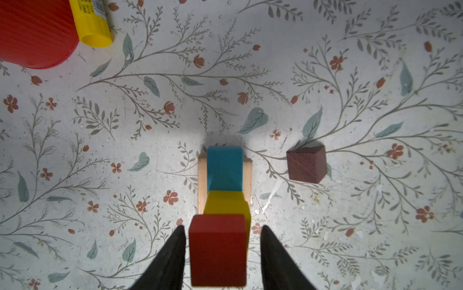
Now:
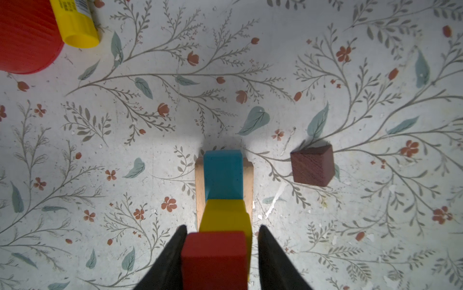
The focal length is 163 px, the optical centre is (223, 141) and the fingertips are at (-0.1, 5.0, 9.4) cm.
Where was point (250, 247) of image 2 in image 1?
[248, 231]
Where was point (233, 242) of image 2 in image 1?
[234, 222]
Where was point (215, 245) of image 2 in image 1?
[218, 224]
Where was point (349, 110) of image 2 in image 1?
[341, 114]
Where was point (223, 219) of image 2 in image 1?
[224, 205]
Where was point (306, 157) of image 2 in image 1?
[301, 156]
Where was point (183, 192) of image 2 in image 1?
[185, 186]
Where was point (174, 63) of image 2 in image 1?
[181, 64]
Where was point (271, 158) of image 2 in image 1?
[269, 156]
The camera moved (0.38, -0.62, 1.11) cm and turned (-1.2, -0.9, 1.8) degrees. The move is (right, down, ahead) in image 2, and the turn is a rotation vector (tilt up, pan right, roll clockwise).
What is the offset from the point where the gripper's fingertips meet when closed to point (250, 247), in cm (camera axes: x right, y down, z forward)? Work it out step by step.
Same point in image 1: (248, 231)
Lens distortion: small
With the camera's turn undone = (248, 231) rotated by (1.2, 0.9, -1.8) degrees = (253, 226)
Disparity in y = 226 − 247 = -21 px
Pixels from centre = 226 − 141 = 85 px
Depth = (focal length × move down − pixels from centre × move ahead) ÷ disparity = (163 × (-0.62) − 85 × 1.11) ÷ (-21) = (-101.06 − 94.35) ÷ (-21) = -195.41 ÷ (-21) = 9.3 cm
Right of the camera ≈ 1.5 cm
Down from the camera ≈ 5.7 cm
Offset = (right, down, depth) − fingertips = (1.5, 5.7, 9.3) − (-0.1, 5.0, 9.4) = (1.6, 0.7, -0.1) cm
Is that point where the fingertips would close? yes
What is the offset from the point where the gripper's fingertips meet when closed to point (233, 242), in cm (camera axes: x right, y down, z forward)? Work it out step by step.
Same point in image 1: (234, 222)
Lens distortion: small
With the camera's turn undone = (234, 222) rotated by (1.2, 0.9, -1.8) degrees = (239, 217)
Disparity in y = 217 − 242 = -25 px
Pixels from centre = 217 − 141 = 76 px
Depth = (focal length × move down − pixels from centre × move ahead) ÷ disparity = (163 × (-0.62) − 76 × 1.11) ÷ (-25) = (-101.06 − 84.36) ÷ (-25) = -185.42 ÷ (-25) = 7.4 cm
Right of the camera ≈ 0.4 cm
Down from the camera ≈ 4.3 cm
Offset = (right, down, depth) − fingertips = (0.4, 4.3, 7.4) − (-0.1, 5.0, 9.4) = (0.5, -0.7, -2.0) cm
Is that point where the fingertips would close? maybe
